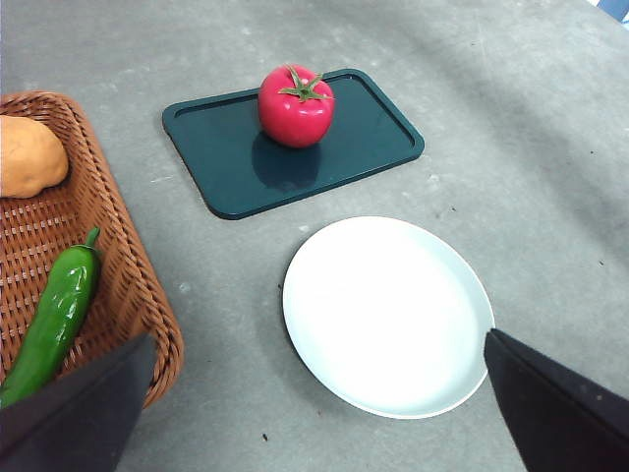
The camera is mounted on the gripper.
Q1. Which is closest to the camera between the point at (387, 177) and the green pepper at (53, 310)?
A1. The green pepper at (53, 310).

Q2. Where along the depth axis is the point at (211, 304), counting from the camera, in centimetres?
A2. 37.2 centimetres.

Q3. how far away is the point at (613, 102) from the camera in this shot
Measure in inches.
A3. 26.5 inches.

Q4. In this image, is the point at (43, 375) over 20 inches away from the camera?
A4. No.

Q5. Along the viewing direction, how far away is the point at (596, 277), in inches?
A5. 18.4 inches.

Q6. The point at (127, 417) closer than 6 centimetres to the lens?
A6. No.

